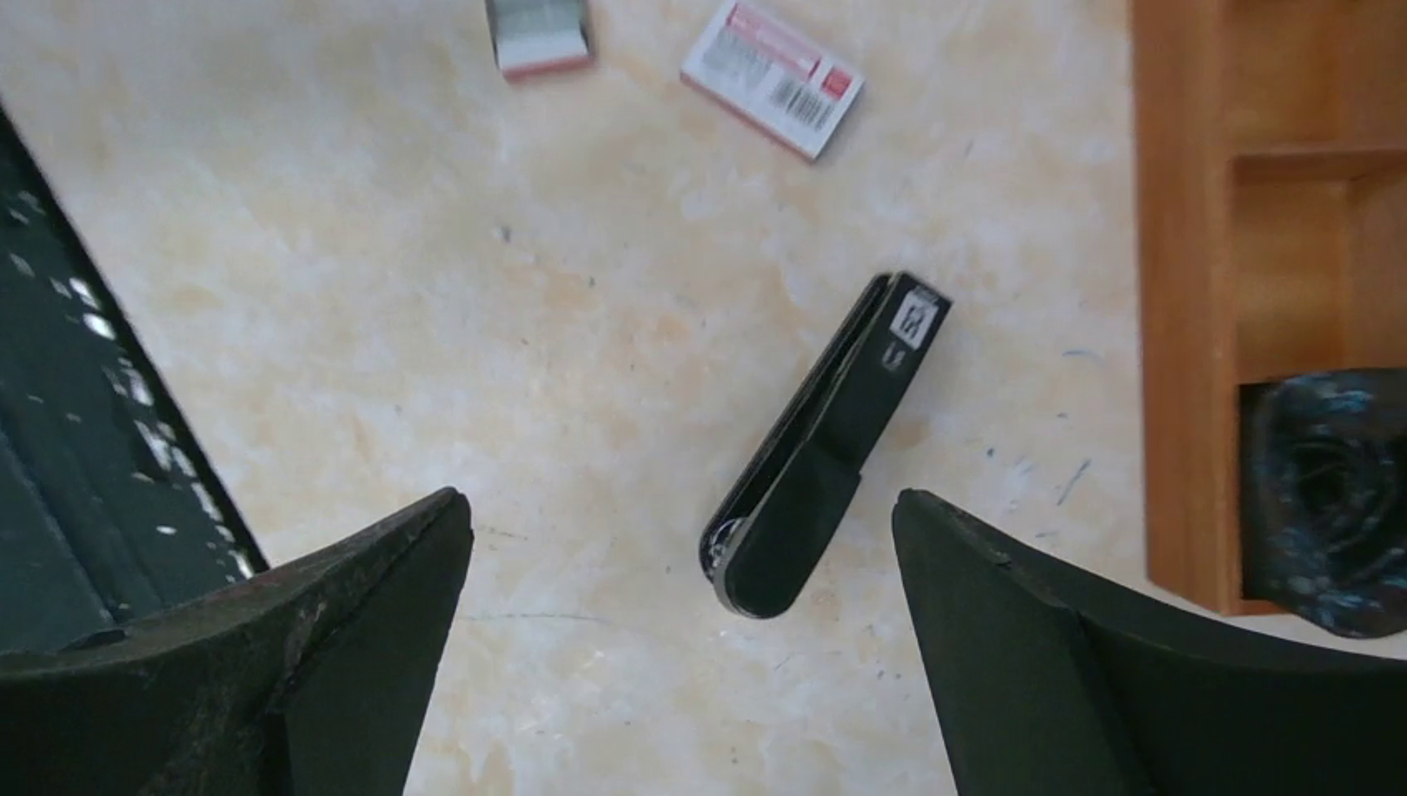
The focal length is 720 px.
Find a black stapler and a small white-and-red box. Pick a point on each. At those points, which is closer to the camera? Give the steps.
Black stapler: at (774, 523), depth ≈ 25.0 cm
Small white-and-red box: at (759, 67), depth ≈ 29.7 cm
Comparison: 25.0 < 29.7
Answer: black stapler
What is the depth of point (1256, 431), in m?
0.26
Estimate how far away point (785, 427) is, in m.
0.31
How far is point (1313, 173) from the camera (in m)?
0.29
